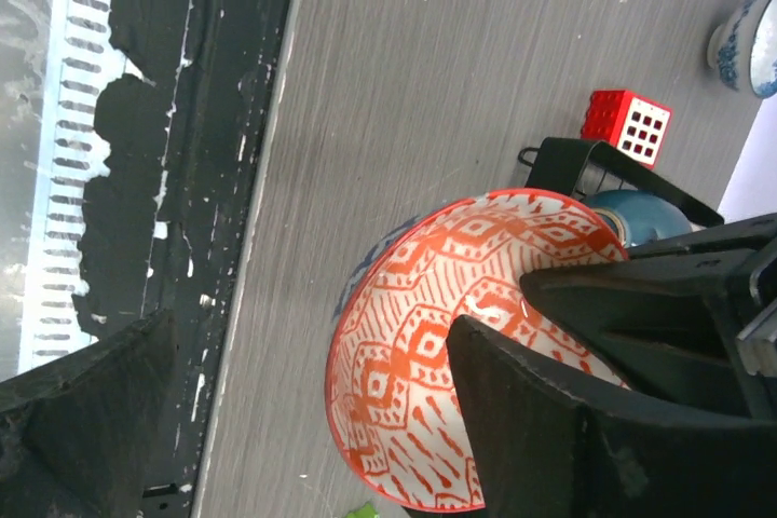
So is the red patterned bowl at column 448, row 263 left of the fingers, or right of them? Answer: Right, I think.
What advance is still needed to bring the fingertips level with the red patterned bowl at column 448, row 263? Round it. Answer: Roughly 4 centimetres ahead of the tips.
